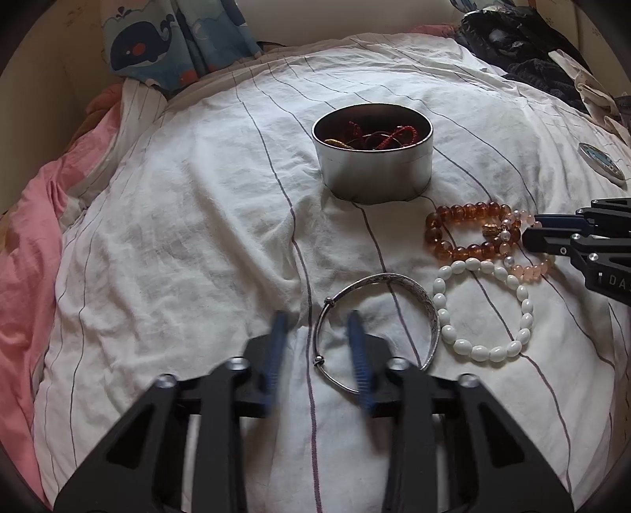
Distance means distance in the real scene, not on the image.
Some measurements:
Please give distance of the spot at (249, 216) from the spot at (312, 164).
Approximately 8.6 cm.
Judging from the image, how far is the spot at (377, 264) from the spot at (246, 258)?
Approximately 7.8 cm.
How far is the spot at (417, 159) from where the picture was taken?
Approximately 14.9 cm.
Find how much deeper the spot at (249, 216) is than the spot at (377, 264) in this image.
Approximately 2.5 cm.
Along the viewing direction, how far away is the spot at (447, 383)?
Approximately 6.8 cm.
